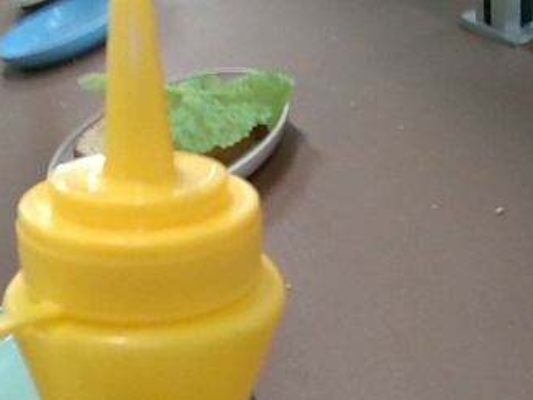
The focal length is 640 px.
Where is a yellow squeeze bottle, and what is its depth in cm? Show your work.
Pixel: (138, 238)
Endpoints: (26, 363), (280, 280)
Apparent size = sqrt((280 - 26)^2 + (363 - 280)^2) = 267 px
Real size ≈ 4.2 cm
Distance from the camera = focal length * real size / apparent size = 640 * 4.2 / 267 = 10.1 cm
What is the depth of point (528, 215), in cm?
34.2
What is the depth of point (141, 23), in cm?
9.1
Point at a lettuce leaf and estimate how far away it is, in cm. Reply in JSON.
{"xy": [215, 112], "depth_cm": 46.1}
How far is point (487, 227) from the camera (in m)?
0.34
